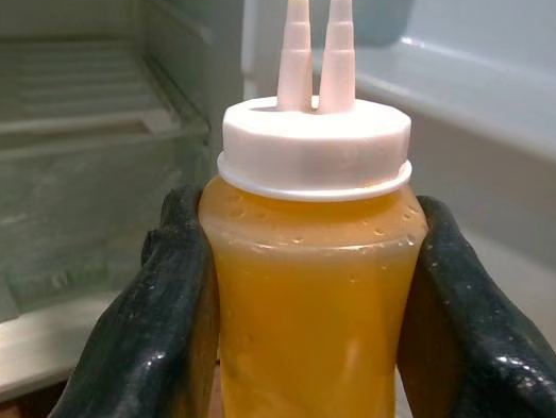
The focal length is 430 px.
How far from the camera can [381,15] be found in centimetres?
24.0

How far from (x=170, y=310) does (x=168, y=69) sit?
20.79 inches

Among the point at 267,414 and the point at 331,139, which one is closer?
the point at 331,139

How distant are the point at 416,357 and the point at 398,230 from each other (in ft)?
0.076

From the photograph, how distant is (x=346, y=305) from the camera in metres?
0.070

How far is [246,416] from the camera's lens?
8.7cm

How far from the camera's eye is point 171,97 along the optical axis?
0.474 meters

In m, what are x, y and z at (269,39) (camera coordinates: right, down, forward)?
(-0.005, -0.091, 0.229)

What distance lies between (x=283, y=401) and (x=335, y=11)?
2.71 inches

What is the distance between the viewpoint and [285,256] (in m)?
0.067

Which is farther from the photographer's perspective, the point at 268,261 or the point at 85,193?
the point at 85,193

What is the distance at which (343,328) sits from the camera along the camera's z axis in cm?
7.2

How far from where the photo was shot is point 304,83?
7.0cm

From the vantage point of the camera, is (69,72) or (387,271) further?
(69,72)

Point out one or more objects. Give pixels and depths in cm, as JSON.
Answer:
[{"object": "orange sauce bottle", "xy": [312, 258], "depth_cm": 6.6}]

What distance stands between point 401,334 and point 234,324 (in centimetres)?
3.1

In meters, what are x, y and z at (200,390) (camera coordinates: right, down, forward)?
(-0.012, 0.029, 0.068)

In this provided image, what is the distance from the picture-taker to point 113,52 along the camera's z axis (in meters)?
0.548
